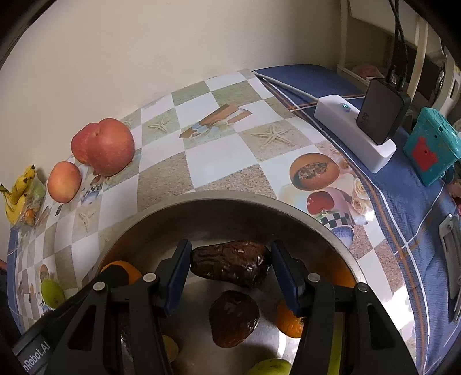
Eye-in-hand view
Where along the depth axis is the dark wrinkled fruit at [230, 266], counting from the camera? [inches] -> Approx. 4.1 inches.
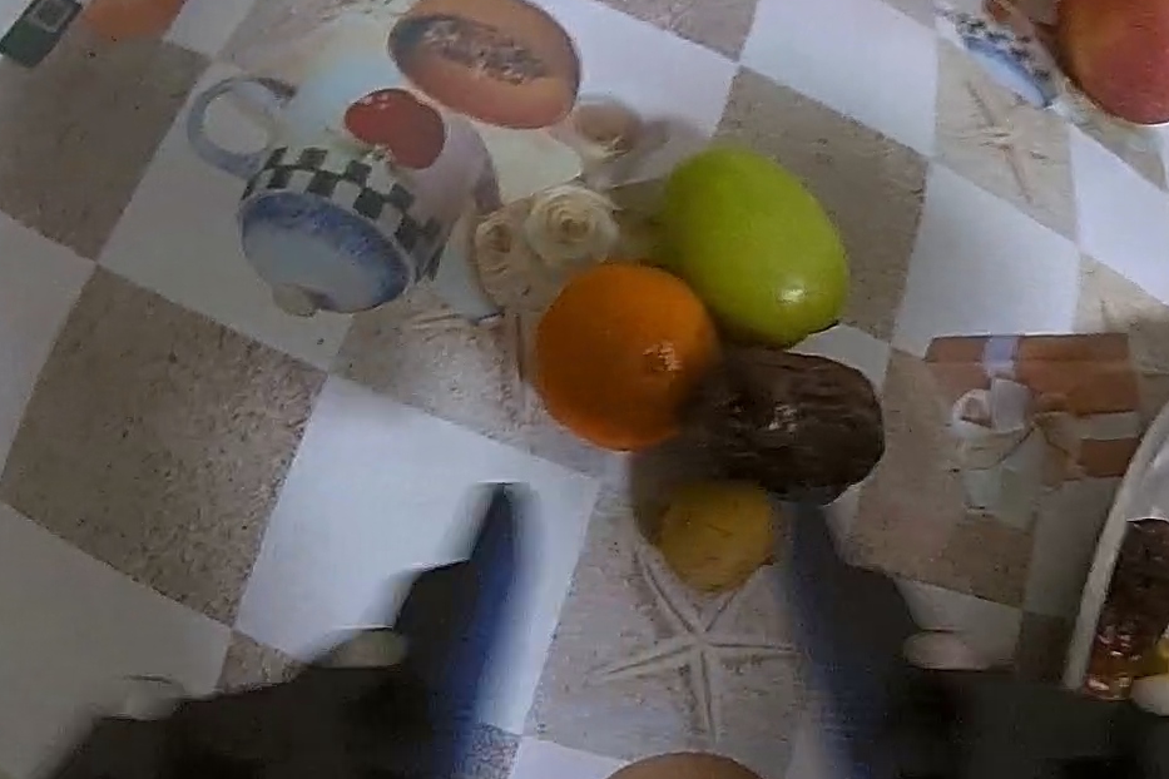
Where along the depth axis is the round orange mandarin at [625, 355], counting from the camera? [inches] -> Approx. 5.9 inches.
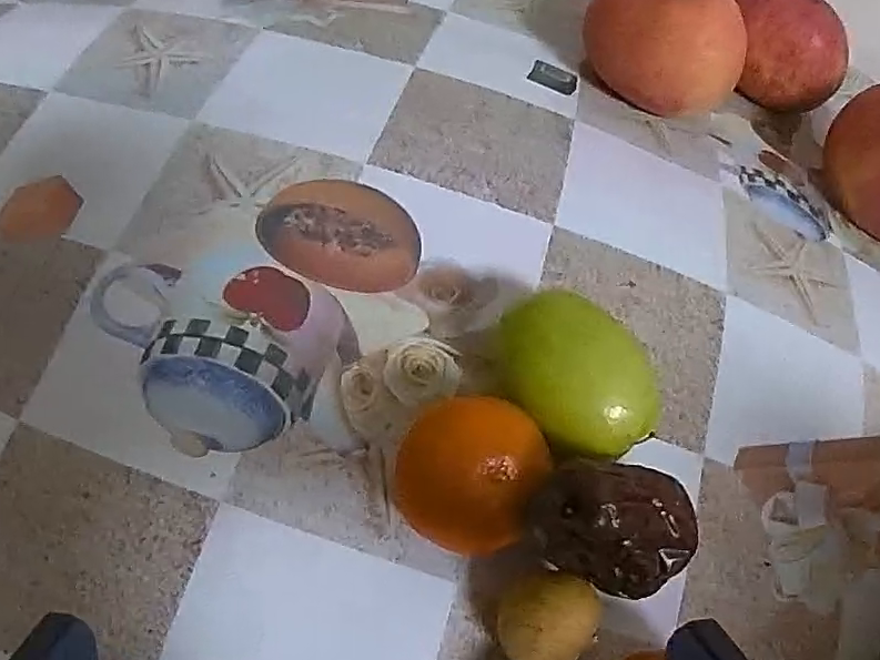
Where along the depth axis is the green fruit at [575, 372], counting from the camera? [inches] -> Approx. 6.5 inches.
